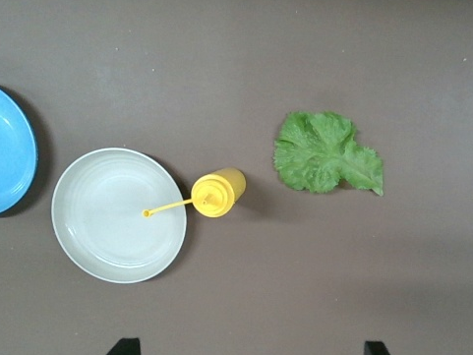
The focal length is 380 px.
1. Tell me how wide the white plate near (104, 190) is. (Unit: cm) Answer in JSON.
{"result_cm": 19.3}
2. the green lettuce leaf near (319, 154), width
(Unit: cm) Answer in JSON.
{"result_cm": 14.4}
3. How far apart, point to point, are the white plate near (104, 190) and the green lettuce leaf near (319, 154)? (Unit: cm) Answer in JSON.
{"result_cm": 31.6}
